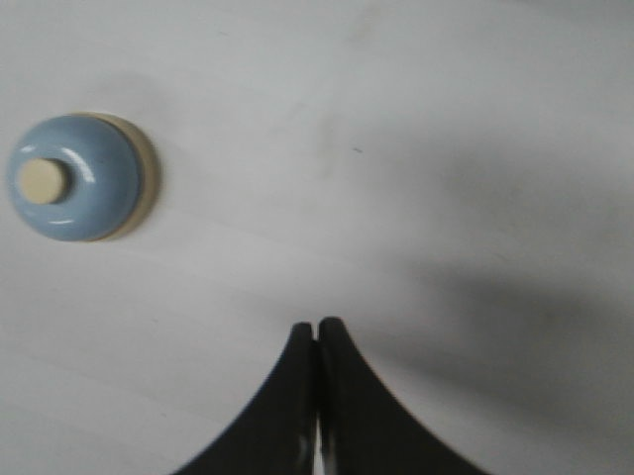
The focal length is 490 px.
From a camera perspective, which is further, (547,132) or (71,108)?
(71,108)

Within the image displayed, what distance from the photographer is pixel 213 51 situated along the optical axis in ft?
0.77

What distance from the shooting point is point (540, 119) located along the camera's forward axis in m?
0.22

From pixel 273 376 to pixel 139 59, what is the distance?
0.20 m

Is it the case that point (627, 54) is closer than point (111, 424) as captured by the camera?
Yes

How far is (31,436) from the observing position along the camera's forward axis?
0.27 m

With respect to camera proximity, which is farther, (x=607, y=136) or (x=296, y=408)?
(x=607, y=136)

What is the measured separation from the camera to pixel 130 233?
248 mm

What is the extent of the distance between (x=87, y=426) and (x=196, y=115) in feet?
0.57

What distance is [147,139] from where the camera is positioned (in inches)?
9.52

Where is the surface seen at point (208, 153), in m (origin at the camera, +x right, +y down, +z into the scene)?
(-0.052, -0.035, 0.239)

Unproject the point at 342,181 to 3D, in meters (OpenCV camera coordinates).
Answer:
(0.014, -0.021, 0.235)

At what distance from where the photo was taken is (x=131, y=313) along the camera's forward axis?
253 mm

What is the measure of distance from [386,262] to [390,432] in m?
0.17

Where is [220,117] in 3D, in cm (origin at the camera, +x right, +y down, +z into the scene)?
(-4.5, -5.3, 23.7)

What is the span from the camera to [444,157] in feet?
0.75

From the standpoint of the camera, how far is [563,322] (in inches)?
9.16

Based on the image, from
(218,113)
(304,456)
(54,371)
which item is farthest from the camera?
(54,371)

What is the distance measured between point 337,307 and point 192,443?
0.11 m

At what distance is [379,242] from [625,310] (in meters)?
0.12

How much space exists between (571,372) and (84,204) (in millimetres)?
238

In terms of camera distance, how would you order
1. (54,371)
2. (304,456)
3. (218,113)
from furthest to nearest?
(54,371) > (218,113) > (304,456)

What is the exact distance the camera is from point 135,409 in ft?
0.85
